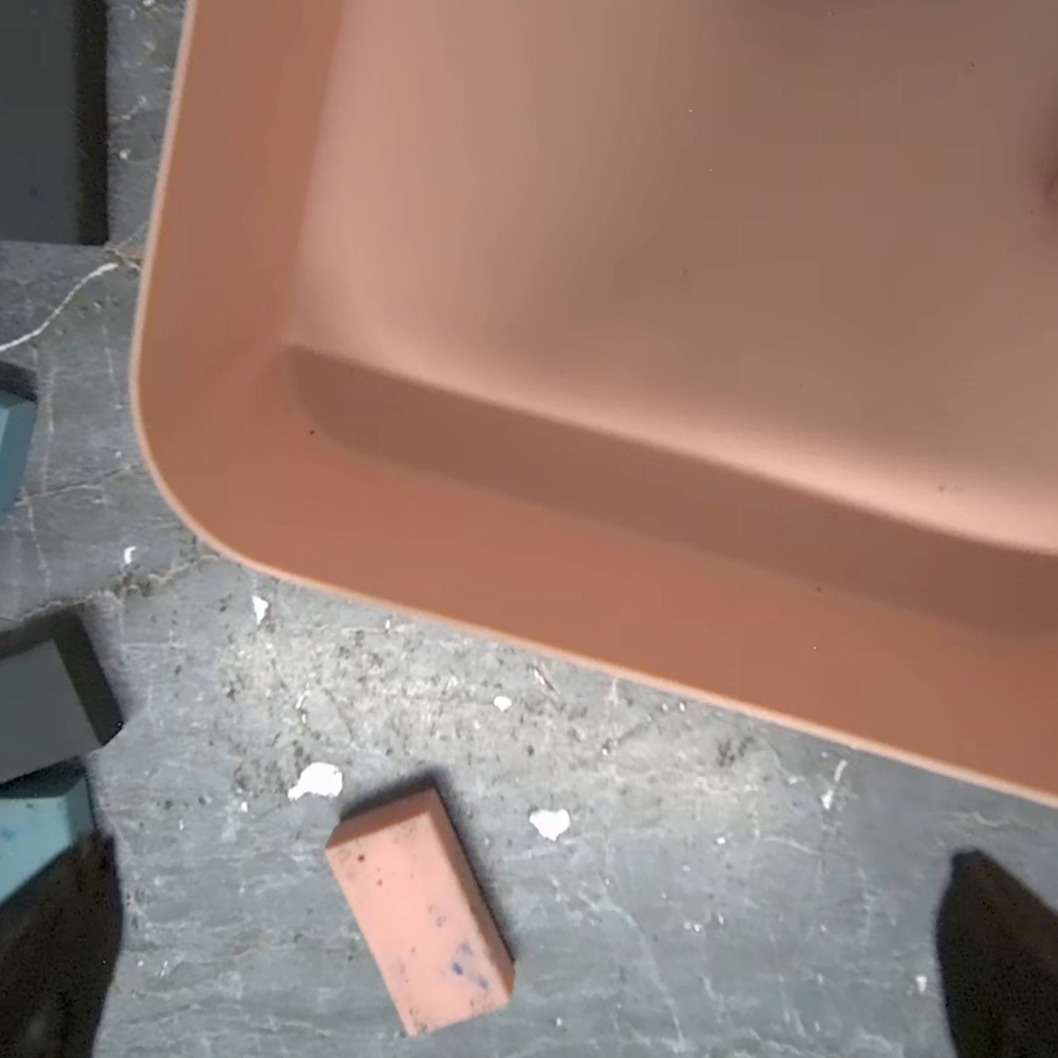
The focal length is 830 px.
To pick up the pink eraser at pixel (x=422, y=924), how wide is it across?
(A) 2.8 centimetres
(B) 1.7 centimetres
Answer: (A)
